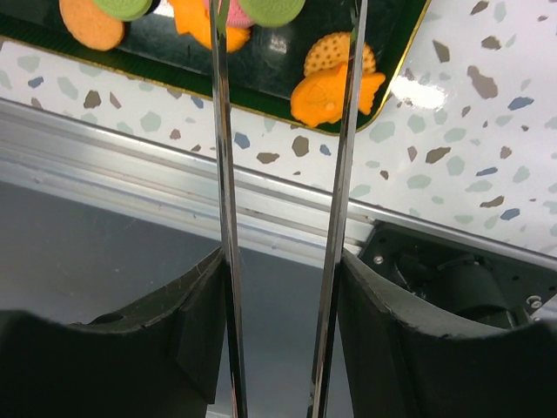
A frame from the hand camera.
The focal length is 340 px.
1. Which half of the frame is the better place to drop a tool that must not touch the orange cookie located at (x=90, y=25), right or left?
right
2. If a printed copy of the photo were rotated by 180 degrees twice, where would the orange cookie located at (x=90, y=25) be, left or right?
left
